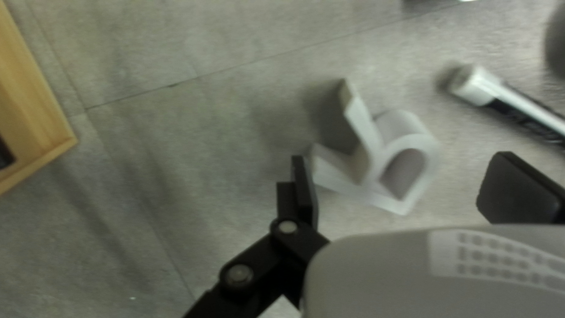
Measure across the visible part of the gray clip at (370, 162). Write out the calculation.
Real span ≈ 6.1 cm
Opposite edges: (354, 198), (396, 109)
Span in the image = √((396 - 354)² + (198 - 109)²) = 98 px
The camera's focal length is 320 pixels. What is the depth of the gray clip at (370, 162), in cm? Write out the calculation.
Depth = focal length · real span / span in the image = 320 · 6.1 / 98 = 19.9 cm
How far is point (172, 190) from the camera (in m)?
0.24
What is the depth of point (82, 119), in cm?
21.3
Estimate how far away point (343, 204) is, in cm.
23.3
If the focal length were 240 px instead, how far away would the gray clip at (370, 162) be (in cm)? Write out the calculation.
Depth = focal length · real span / span in the image = 240 · 6.1 / 98 = 14.9 cm
